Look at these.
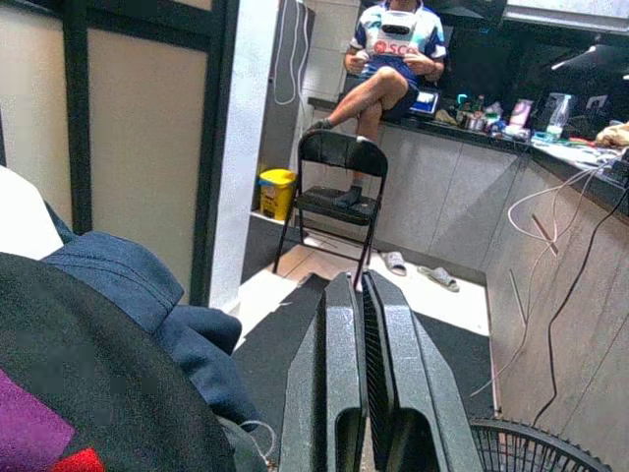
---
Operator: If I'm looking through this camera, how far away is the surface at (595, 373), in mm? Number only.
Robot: 737
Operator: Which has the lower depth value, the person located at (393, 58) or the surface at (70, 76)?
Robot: surface at (70, 76)
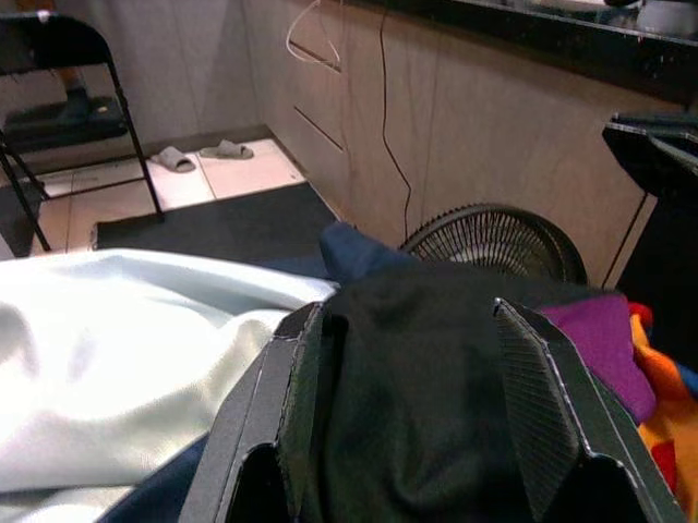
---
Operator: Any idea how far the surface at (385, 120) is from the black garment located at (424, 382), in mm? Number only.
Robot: 1044
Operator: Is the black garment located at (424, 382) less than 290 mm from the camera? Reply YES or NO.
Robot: YES
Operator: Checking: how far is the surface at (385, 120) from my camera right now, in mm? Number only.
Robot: 1090
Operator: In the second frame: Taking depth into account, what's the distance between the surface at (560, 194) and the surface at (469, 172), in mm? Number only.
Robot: 210
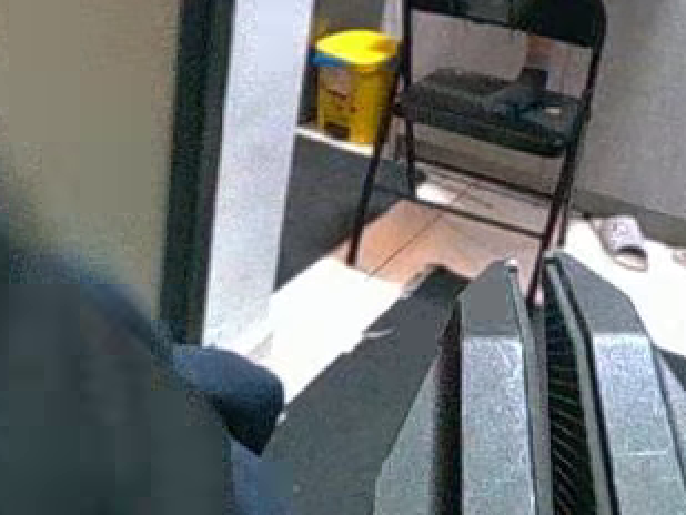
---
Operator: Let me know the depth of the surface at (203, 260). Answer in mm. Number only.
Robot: 1166
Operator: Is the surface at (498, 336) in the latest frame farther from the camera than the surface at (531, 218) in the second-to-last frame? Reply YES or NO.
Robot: NO
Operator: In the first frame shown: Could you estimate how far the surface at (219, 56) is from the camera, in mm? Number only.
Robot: 947
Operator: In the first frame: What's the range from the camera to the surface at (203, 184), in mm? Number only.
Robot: 1040
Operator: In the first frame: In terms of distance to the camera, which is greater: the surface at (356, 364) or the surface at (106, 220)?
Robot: surface at (106, 220)
